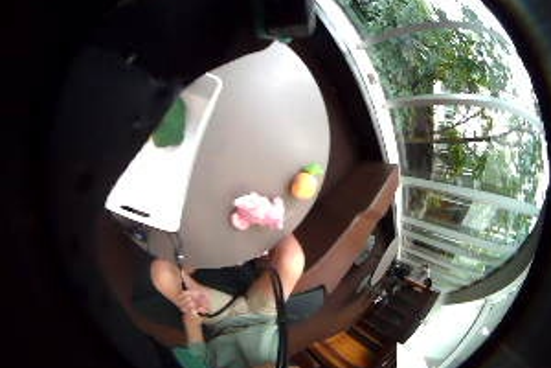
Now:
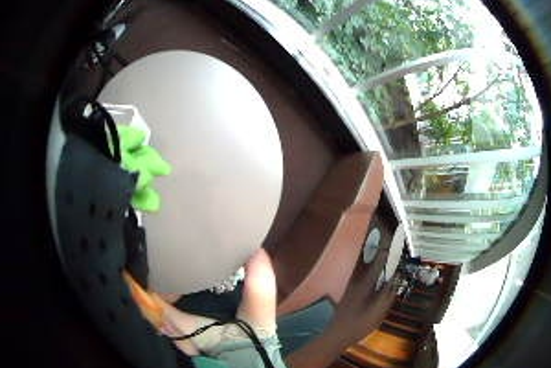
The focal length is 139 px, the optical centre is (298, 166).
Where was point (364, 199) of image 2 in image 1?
[376, 208]
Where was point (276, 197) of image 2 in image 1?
[315, 193]
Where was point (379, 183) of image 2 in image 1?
[391, 195]
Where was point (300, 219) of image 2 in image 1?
[314, 211]
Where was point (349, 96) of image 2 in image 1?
[384, 107]
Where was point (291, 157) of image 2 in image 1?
hidden
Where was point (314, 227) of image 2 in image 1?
[328, 221]
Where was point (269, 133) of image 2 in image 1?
[322, 133]
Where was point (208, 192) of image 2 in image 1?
[263, 180]
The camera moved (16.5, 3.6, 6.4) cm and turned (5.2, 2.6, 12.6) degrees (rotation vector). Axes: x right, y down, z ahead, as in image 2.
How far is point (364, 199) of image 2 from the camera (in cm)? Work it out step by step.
Match in image 1: (376, 208)
Lens distortion: too large to triangulate
Depth ≈ 90.7 cm
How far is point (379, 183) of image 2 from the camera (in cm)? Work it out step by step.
Match in image 1: (391, 195)
Lens distortion: too large to triangulate
Depth ≈ 104.7 cm
